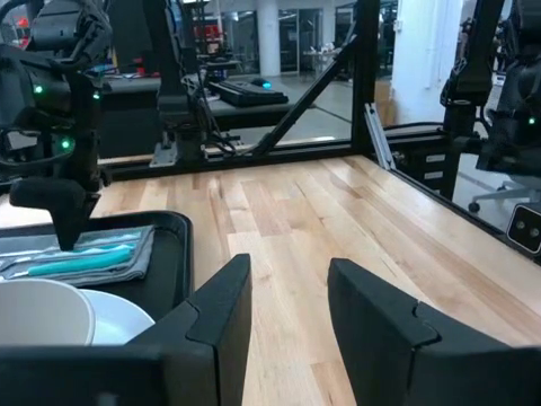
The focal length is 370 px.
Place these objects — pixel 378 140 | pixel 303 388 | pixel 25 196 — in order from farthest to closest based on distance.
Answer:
pixel 378 140, pixel 25 196, pixel 303 388

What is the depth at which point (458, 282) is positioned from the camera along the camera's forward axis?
37.7cm

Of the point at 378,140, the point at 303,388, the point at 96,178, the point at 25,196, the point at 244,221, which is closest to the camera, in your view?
the point at 303,388

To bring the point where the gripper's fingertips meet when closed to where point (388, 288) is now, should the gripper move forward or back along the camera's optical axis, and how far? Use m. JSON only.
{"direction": "back", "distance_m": 0.026}

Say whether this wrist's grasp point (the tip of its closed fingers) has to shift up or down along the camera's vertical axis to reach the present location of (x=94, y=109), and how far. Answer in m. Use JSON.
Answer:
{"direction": "up", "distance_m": 0.125}

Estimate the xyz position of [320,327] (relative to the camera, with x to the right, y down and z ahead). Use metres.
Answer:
(0.044, 0.111, 0.326)

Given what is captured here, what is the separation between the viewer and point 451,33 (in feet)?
11.149

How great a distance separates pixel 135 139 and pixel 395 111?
127.56 inches

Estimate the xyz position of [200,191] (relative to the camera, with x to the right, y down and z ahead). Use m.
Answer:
(-0.123, -0.020, 0.633)

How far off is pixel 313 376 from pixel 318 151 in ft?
1.827

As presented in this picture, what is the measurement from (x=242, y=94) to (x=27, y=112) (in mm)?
785

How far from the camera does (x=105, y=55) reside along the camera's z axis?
0.395 metres

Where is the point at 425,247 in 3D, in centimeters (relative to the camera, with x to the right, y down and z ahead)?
(18.5, 5.4, 44.3)

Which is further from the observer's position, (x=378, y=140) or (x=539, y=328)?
(x=378, y=140)

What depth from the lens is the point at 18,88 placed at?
31.9cm

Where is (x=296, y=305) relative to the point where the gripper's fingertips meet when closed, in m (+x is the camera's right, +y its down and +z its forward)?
(0.019, 0.079, 0.244)

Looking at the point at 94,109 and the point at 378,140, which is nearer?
the point at 94,109

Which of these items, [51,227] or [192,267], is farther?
[51,227]

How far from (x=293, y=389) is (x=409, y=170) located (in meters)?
0.680

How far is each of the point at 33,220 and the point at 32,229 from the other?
0.073 m

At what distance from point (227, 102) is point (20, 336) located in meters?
0.929

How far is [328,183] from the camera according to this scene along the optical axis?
65.2 centimetres

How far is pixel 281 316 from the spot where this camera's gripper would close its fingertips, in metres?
0.245

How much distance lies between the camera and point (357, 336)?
82mm

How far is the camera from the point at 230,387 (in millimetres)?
72

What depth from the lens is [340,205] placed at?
56.4cm

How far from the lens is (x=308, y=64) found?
14.206ft
